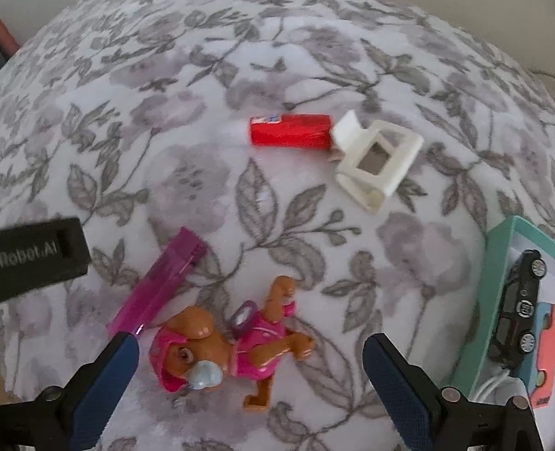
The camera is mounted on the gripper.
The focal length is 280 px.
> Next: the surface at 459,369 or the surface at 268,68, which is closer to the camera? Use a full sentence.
Between the surface at 459,369 and the surface at 268,68, the lens is nearest to the surface at 459,369.
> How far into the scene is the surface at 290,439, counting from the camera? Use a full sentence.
The surface at 290,439 has a depth from the camera of 122 millimetres.
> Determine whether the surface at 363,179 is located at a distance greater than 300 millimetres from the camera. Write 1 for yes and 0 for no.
0
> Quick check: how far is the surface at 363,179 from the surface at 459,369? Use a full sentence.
The 3D distance between the surface at 363,179 and the surface at 459,369 comes to 121 millimetres.
